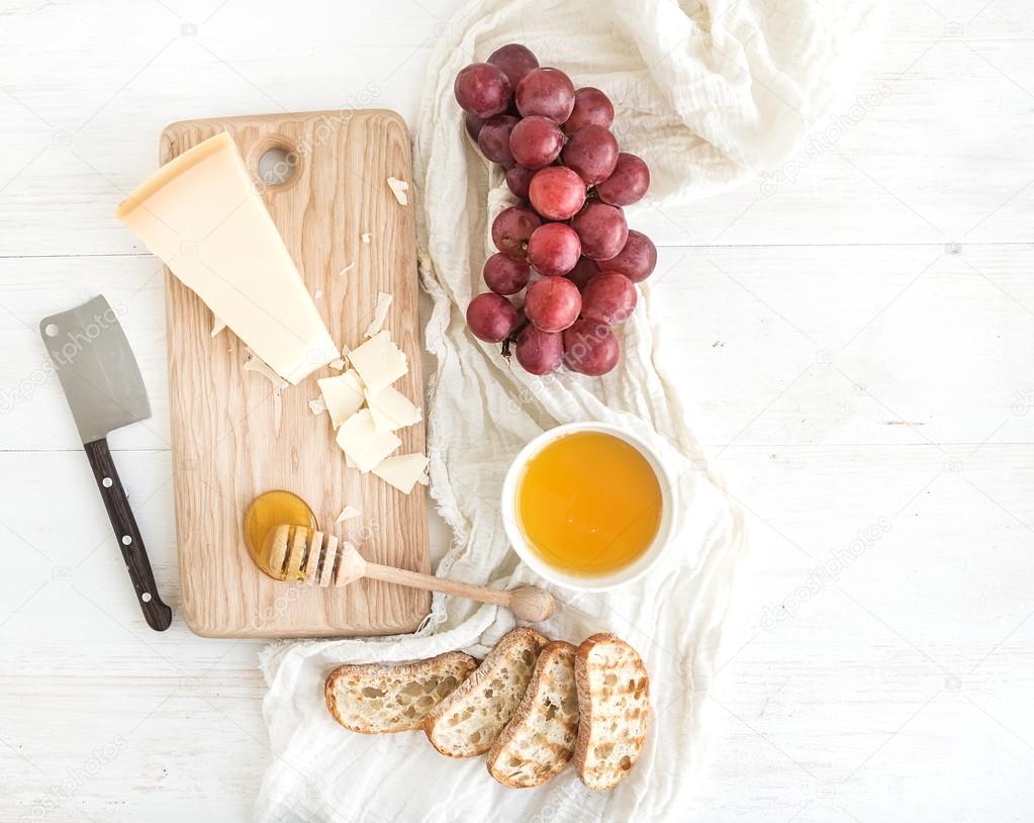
How about the meat cleaver at x=101, y=414, does it exceed 2.8cm across? Yes or no? -> yes
Length of the parmesan cheese wedge at x=230, y=255 (longest side)? In cm, please. -> 14.6cm
For my lab report, what is the width of the white ceramic bowl at x=556, y=572? In cm, please. -> 9.8cm
What is the maximum extent of the wooden honey dipper at x=351, y=567? In cm, please. -> 17.3cm
I'd like the distance from the camera to the bunch of red grapes at x=553, y=214. In cm, please. -> 61.0cm
